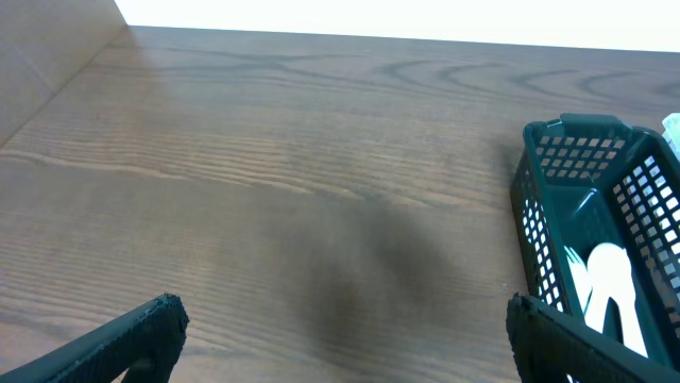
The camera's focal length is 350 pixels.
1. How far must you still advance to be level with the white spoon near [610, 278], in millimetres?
180 mm ahead.
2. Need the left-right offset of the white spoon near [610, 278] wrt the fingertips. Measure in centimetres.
Best guess: 24.9 cm right.
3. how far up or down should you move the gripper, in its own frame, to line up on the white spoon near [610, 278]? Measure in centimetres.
You'd move 13.9 cm down.
